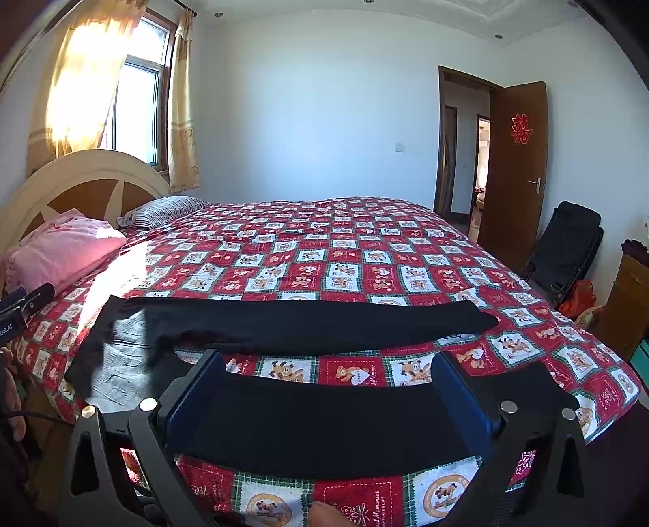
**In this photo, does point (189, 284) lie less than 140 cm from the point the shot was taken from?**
yes

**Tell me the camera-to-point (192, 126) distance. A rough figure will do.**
158 cm

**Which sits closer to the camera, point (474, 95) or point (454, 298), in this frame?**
point (454, 298)

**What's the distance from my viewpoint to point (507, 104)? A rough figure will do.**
168 cm

